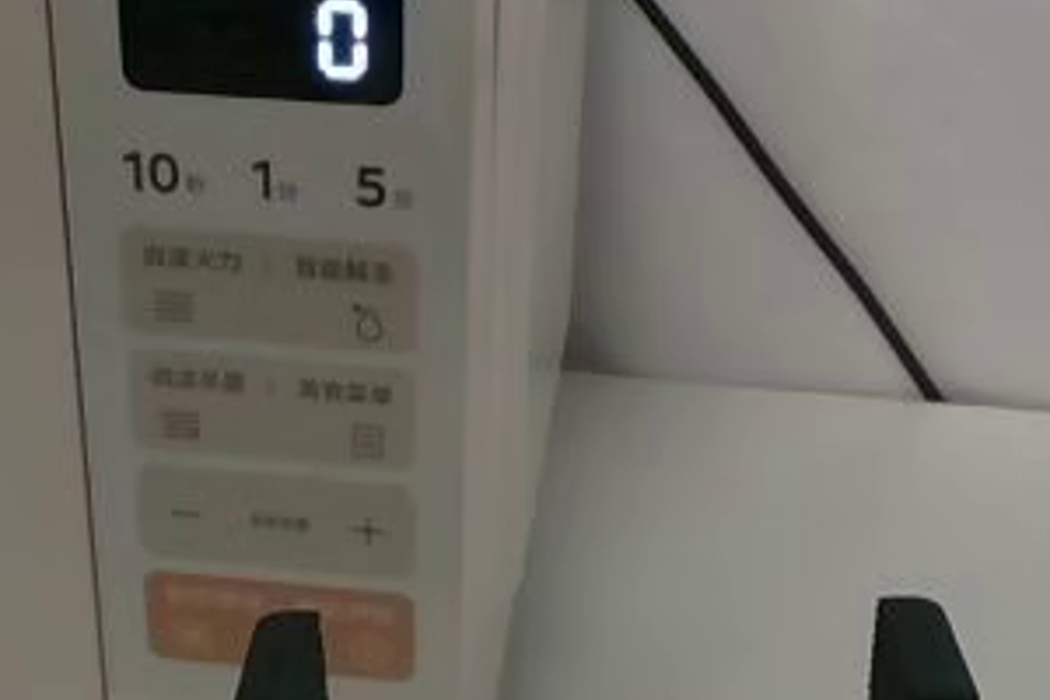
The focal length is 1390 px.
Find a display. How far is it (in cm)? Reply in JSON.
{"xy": [243, 33], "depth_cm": 25.5}
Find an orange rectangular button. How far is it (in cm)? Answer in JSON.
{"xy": [197, 617], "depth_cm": 30.3}
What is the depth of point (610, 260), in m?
0.601
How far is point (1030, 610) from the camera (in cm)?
46.8
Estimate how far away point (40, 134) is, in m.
0.267
